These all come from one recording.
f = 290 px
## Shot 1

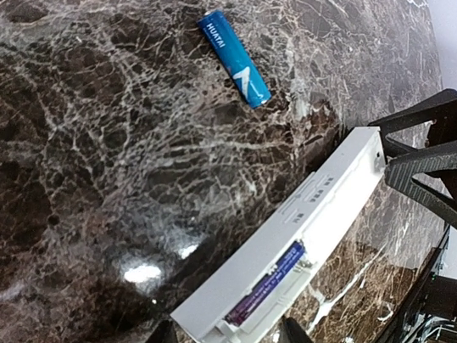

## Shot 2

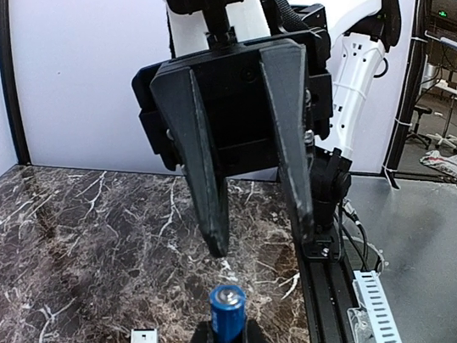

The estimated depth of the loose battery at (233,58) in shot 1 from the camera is 107 mm.
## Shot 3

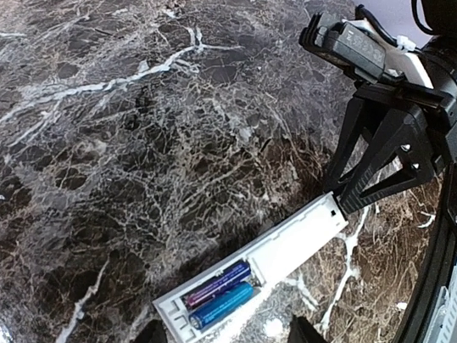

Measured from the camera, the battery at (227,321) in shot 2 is 76 mm away.
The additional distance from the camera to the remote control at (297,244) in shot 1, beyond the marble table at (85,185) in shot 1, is 32 mm.
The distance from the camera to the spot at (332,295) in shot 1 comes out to 181 mm.
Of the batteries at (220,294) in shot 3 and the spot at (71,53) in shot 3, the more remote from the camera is the spot at (71,53) in shot 3.
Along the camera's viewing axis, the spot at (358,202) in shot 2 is 577 mm out.
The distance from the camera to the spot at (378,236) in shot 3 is 255 mm.
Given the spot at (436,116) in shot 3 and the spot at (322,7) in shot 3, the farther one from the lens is the spot at (322,7) in shot 3.
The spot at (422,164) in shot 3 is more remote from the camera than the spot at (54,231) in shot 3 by 32 mm.
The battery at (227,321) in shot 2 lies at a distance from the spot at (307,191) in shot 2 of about 44 mm.
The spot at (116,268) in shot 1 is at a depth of 92 mm.
